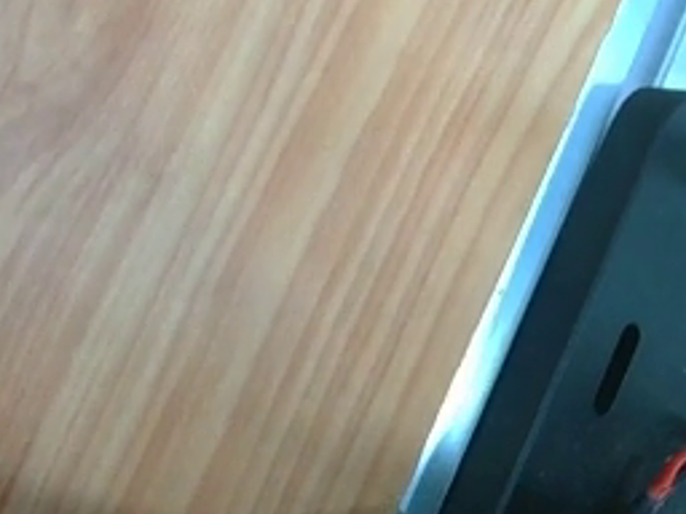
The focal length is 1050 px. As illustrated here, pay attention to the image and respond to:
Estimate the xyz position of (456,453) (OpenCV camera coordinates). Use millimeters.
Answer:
(17, 29, 151)

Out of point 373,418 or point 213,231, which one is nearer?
point 213,231

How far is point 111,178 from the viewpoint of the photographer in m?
0.106

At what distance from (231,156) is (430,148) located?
1.20 inches

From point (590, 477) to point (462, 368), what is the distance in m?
0.033

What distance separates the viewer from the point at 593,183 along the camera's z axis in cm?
15.8

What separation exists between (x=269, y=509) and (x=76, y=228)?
4.4 centimetres

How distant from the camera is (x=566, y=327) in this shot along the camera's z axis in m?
0.152

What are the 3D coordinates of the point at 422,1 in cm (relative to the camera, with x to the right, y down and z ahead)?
(1.0, -3.0, 13.0)

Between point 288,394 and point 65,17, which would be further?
point 288,394

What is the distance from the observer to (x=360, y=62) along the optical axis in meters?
0.125

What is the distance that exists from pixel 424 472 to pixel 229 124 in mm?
59

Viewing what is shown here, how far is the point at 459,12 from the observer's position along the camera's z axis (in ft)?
0.440

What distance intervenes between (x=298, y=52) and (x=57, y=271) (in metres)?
0.036

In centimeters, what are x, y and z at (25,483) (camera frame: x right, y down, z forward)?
(-3.1, 2.2, 10.5)

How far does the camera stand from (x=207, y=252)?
0.115 m

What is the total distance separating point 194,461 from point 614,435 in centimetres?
7.7

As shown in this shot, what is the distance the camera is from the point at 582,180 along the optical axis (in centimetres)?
15.9

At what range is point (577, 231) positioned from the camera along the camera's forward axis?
0.514 ft

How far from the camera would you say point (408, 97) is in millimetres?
131

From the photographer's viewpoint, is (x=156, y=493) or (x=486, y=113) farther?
(x=486, y=113)
